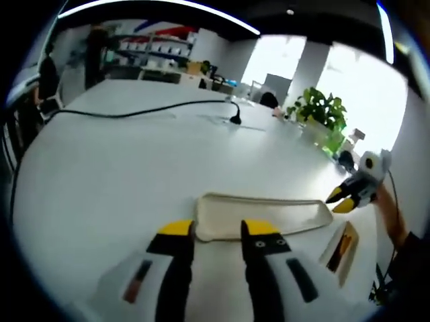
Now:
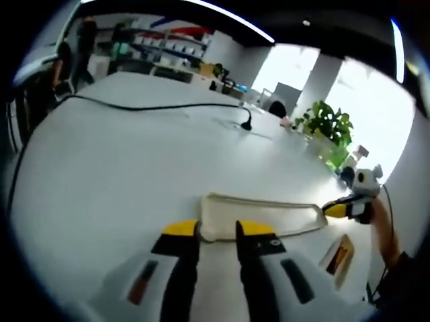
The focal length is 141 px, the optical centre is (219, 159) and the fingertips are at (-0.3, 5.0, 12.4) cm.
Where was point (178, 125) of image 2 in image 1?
[168, 127]
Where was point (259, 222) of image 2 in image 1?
[264, 221]
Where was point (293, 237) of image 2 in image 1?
[298, 235]
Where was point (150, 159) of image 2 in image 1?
[140, 165]
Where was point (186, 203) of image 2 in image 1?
[182, 204]
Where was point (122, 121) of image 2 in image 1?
[112, 129]
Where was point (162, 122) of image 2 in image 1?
[149, 126]
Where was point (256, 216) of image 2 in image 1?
[258, 214]
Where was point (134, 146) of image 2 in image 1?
[123, 153]
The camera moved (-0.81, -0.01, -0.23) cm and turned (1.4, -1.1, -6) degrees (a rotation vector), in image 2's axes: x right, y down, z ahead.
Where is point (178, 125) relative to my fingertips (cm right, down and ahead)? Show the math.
In image 1: (168, 127)
Lens distortion: small
Without the rotation = (168, 127) rotated by (-1.4, 1.1, 6) degrees = (175, 126)
Disparity in x = 175 − 178 = -3 px, too small to triangulate
Depth ≈ 26.3 cm
Right of the camera ≈ -8.0 cm
Down from the camera ≈ -6.6 cm
From the fingertips = (right, down, depth) − fingertips = (-8.0, -6.6, 26.3) − (-0.3, 5.0, 12.4) = (-7.7, -11.6, 13.9) cm
Would the fingertips close on that exact spot? no
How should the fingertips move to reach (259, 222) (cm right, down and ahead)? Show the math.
In image 1: (264, 221)
Lens distortion: small
Without the rotation = (264, 221) rotated by (-1.4, 1.1, 6) degrees = (260, 230)
Disparity in y = 230 − 222 = 8 px, too small to triangulate
Depth ≈ 15.0 cm
Right of the camera ≈ 4.8 cm
Down from the camera ≈ 7.5 cm
From the fingertips = (right, down, depth) − fingertips = (4.8, 7.5, 15.0) − (-0.3, 5.0, 12.4) = (5.1, 2.5, 2.6) cm
Would the fingertips close on that exact spot? no
